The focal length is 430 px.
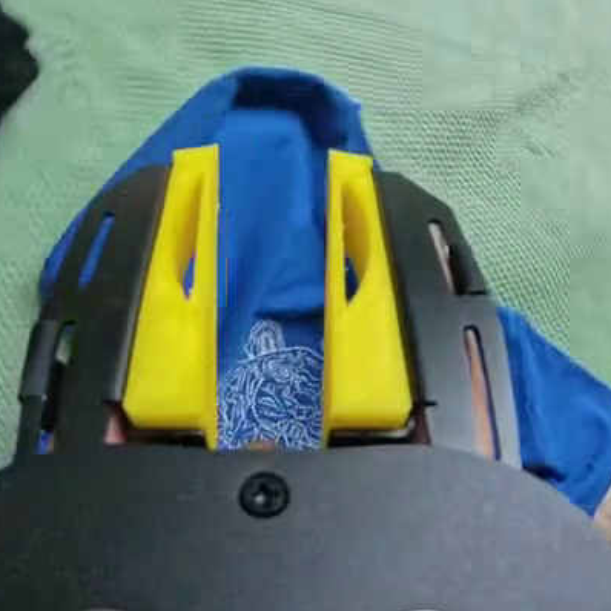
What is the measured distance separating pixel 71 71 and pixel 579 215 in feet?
1.682

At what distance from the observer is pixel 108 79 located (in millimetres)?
267

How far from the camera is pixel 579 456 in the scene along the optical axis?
35.6 cm

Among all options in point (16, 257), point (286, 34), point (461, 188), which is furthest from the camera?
point (461, 188)

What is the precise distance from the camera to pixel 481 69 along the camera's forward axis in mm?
386

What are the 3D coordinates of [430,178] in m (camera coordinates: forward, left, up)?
(0.350, -0.109, 0.105)

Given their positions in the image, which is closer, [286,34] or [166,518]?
[166,518]

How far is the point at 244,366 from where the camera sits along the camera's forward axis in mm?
302

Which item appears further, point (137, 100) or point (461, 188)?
point (461, 188)

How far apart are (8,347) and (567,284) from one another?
48.6 centimetres

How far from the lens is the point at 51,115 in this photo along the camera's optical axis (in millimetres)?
255

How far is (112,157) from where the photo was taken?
27.0 cm

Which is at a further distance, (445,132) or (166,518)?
(445,132)

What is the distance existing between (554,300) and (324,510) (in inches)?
16.42

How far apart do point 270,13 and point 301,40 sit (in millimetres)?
38

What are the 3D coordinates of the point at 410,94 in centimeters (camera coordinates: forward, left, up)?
(35.2, -10.0, 18.7)

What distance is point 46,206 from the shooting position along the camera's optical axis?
0.840 feet

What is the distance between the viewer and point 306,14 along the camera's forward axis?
1.054 ft

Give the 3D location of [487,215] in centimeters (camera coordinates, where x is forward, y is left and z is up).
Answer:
(37.1, -16.8, 7.5)

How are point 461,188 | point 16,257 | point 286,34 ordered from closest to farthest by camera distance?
point 16,257, point 286,34, point 461,188

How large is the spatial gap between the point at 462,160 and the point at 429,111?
0.056 metres

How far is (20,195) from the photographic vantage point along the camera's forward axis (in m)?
0.250

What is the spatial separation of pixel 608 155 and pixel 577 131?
6.4cm
